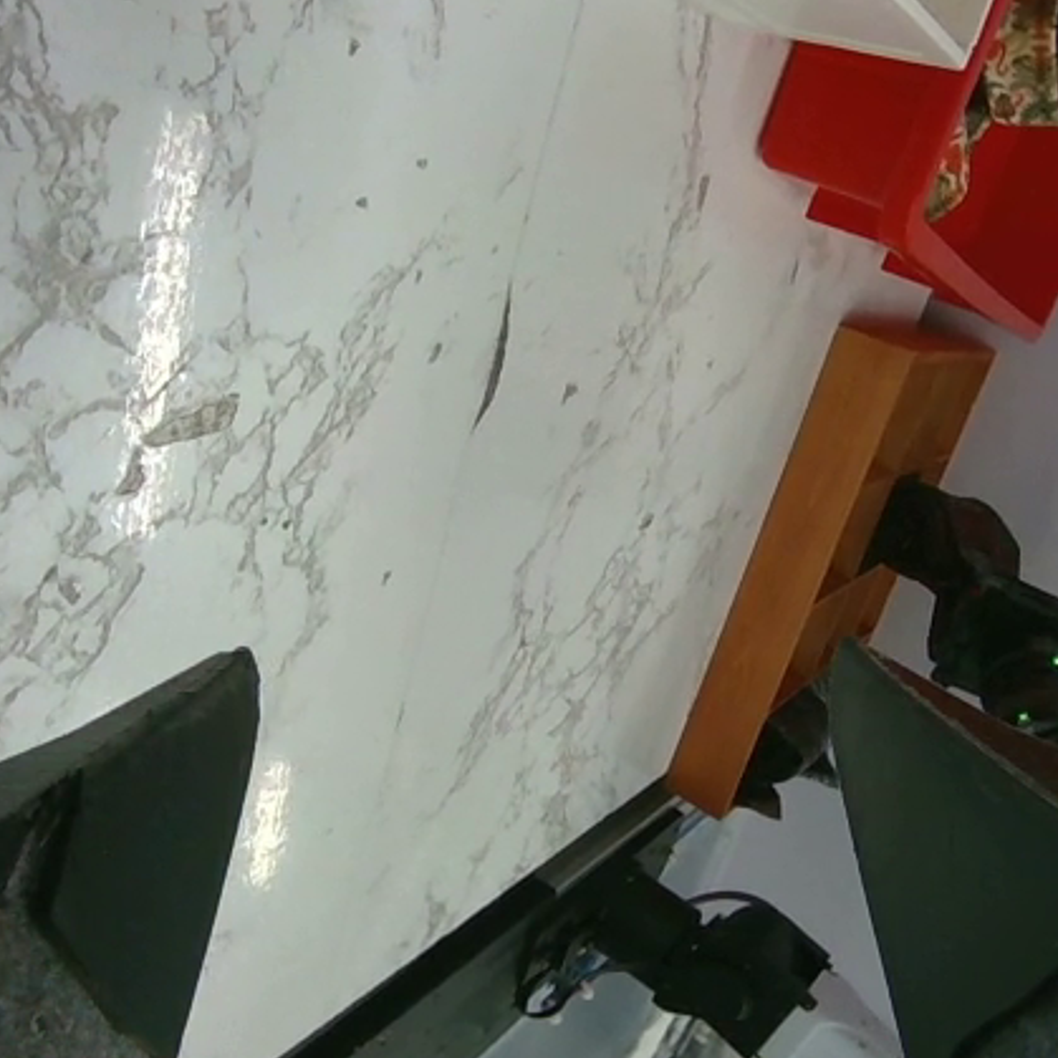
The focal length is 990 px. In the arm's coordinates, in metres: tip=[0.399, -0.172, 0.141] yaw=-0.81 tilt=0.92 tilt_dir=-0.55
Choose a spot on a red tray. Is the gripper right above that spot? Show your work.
Red tray: at (857, 124)
Going straight down, the gripper lands at: (64, 396)
Offset right in the image ≈ 0.309 m
Offset up in the image ≈ -0.005 m, after correcting for the viewing angle (in raw pixels, the point is above the landing spot)
Image right, in the arm's axes = (cos(yaw), sin(yaw)) = (cos(-0.81), sin(-0.81)) = (0.689, -0.724)
Image up, in the arm's axes = (-sin(yaw), cos(yaw)) = (0.724, 0.689)
Move = offset right * image right + offset up * image up = 0.309 * (0.689, -0.724) + (-0.005) * (0.724, 0.689) = (0.209, -0.227) m
Goal = tip + move = (0.399, -0.172) + (0.209, -0.227) = (0.608, -0.399) m
Length of the move = sqrt(0.209^2 + (-0.227)^2) = 0.309 m
Lined up (within 0.02 m)? 0.309 >= 0.02, so no
